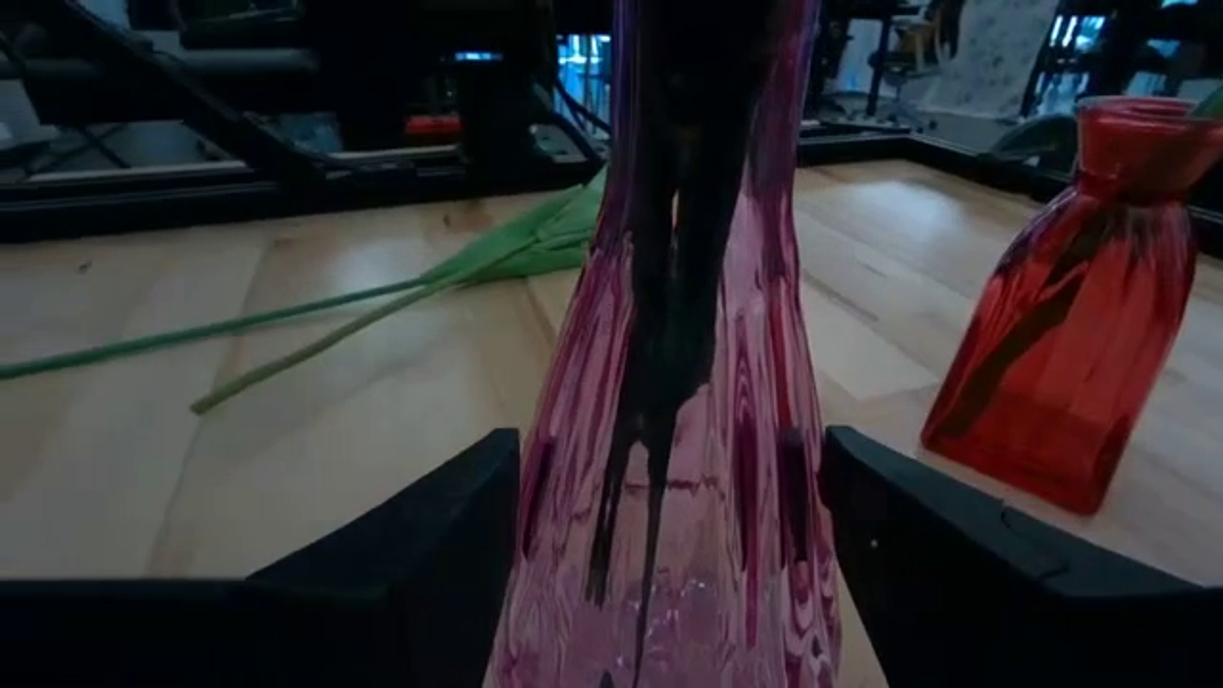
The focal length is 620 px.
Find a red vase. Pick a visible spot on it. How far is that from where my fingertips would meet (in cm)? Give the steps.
Where the fingertips would meet: pixel (677, 453), depth ≈ 10.9 cm
Red vase: pixel (1080, 308), depth ≈ 16.9 cm
Forward = object depth - fingertip depth = 16.9 - 10.9 = 6.0 cm
Right of the fingertips ≈ 11.7 cm
Down from the fingertips ≈ -2.9 cm
Total distance = √(forward² + right² + down²) = √(6.0² + 11.7² + (-2.9)²) = 13.5 cm
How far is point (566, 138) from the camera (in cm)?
48.5
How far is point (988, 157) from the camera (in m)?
0.482
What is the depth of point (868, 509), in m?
0.087
